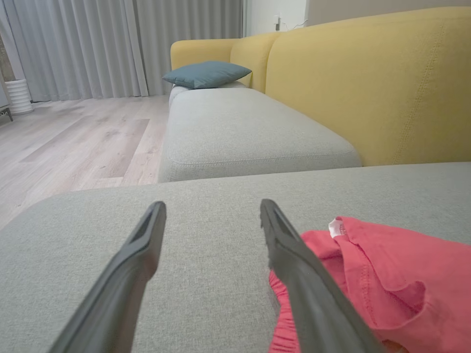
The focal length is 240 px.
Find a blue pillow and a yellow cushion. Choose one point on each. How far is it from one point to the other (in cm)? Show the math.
Blue pillow: pixel (210, 74), depth ≈ 157.6 cm
Yellow cushion: pixel (402, 77), depth ≈ 55.3 cm
Gap across the image ≈ 67.1 cm
Depth gap = 157.6 - 55.3 = 102.3 cm
Distance = √(gap across the image² + depth gap²) = √(67.1² + 102.3²) = 122.3 cm
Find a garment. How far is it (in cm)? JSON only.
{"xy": [453, 273], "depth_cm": 16.1}
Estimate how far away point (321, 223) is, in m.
0.303
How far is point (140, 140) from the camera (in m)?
1.762
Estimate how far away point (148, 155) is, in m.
1.520
